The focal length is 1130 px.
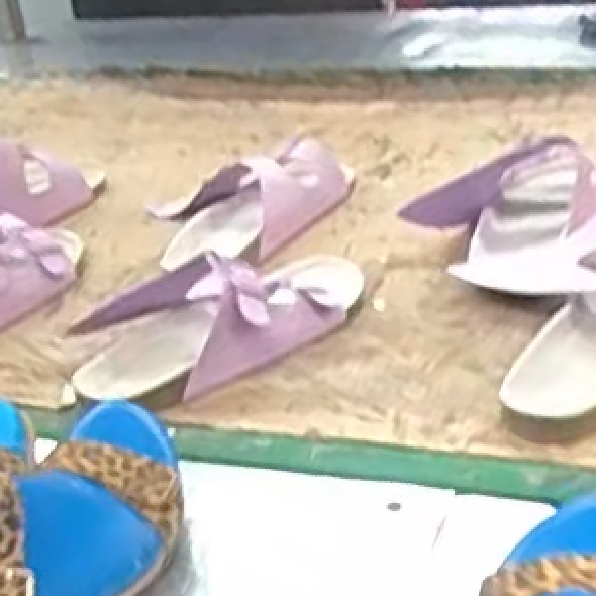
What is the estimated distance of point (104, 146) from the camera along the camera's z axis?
1192mm

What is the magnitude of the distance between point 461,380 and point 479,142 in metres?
0.44

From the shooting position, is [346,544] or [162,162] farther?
[162,162]

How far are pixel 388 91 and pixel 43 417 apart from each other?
66.1cm

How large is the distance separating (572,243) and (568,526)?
350 mm

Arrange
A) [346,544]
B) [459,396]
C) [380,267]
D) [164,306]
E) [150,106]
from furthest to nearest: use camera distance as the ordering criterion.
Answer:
[150,106] > [380,267] > [164,306] > [459,396] > [346,544]

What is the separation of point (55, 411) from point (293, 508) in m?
0.22

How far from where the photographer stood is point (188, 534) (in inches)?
23.29

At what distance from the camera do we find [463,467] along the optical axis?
2.080 ft

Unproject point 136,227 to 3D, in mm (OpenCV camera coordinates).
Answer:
(-144, -62, 1025)

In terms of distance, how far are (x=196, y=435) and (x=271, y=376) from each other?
0.266 ft

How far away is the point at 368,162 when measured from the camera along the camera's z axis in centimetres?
108.0

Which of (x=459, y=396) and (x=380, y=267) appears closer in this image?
(x=459, y=396)

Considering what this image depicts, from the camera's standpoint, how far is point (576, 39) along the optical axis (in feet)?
4.75

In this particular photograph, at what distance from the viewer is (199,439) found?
69.2 centimetres

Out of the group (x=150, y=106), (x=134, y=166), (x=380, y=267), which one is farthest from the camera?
(x=150, y=106)

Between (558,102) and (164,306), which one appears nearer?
(164,306)

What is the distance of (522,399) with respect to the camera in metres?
0.67

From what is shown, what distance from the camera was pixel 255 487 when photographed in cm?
62.8

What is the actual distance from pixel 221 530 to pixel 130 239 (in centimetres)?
45.7

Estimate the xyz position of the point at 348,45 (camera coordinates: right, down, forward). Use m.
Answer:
(0.068, -0.332, 1.537)

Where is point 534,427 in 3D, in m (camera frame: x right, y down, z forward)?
(0.141, 0.077, 0.664)

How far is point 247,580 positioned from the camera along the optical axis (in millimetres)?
562
